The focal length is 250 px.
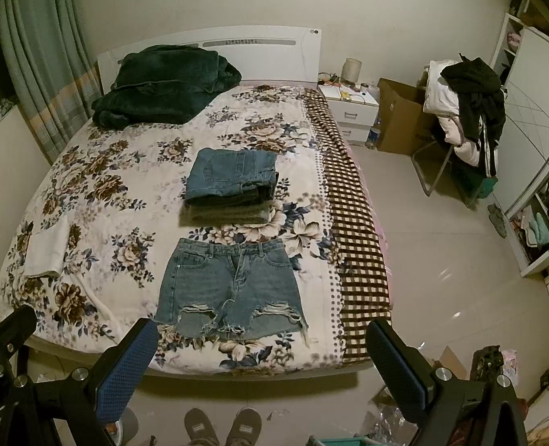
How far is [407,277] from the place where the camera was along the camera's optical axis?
1400 mm

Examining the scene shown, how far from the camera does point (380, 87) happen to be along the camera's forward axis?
1888mm

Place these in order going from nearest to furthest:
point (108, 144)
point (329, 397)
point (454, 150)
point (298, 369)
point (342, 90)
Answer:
point (298, 369)
point (329, 397)
point (108, 144)
point (454, 150)
point (342, 90)

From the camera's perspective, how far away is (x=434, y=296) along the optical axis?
132.2cm

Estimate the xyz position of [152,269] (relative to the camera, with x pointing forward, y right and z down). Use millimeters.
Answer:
(755, -408, 149)

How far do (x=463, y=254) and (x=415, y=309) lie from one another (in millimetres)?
768

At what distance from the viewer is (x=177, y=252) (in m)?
0.795

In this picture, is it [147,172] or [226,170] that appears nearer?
[226,170]

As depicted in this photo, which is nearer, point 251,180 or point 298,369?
point 298,369

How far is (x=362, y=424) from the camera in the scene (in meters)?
0.867

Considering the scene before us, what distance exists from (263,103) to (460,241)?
183.3 cm

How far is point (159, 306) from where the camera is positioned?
0.693 meters

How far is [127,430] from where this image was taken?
2.237 ft

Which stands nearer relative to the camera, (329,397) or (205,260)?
(205,260)

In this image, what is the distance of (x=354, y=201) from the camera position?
997mm

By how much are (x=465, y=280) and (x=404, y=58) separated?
1.946 m

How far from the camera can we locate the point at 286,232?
2.892 feet

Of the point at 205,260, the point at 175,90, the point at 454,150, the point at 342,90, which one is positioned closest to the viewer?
the point at 205,260

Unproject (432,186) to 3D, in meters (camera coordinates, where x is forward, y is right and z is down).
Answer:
(1.829, 1.361, -0.344)

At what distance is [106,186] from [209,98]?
3.005ft

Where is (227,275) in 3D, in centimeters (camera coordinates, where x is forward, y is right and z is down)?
(76.4, -14.9, 16.3)

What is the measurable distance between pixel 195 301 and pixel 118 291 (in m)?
0.283

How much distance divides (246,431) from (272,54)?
94.61 inches
